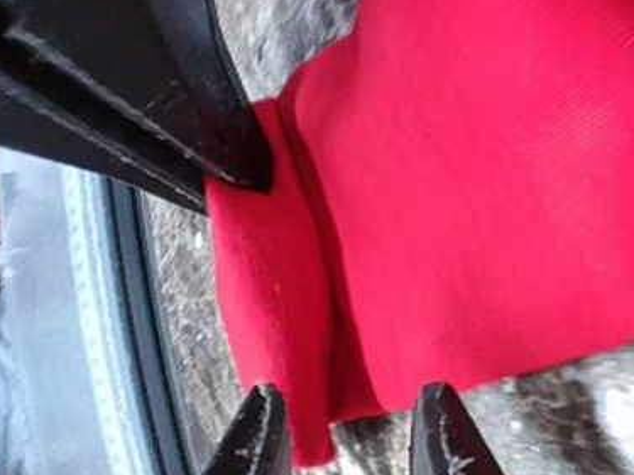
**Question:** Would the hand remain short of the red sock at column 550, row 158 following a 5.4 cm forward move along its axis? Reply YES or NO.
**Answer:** NO

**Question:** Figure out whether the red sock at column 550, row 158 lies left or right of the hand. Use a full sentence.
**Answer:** Relative to the end effector, the red sock at column 550, row 158 falls on the right.

